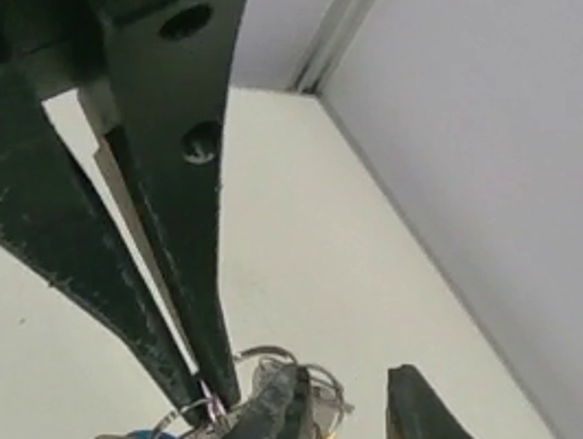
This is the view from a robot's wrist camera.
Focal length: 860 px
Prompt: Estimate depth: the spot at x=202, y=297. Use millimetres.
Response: 166 millimetres

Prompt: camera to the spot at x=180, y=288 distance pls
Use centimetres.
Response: 16.2 centimetres

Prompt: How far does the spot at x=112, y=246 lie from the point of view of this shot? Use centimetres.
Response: 14.8 centimetres

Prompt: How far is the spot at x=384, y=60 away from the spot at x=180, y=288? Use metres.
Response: 0.832 metres

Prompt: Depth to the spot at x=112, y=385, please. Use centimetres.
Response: 57.3 centimetres

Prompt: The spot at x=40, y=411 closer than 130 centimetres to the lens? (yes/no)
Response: yes

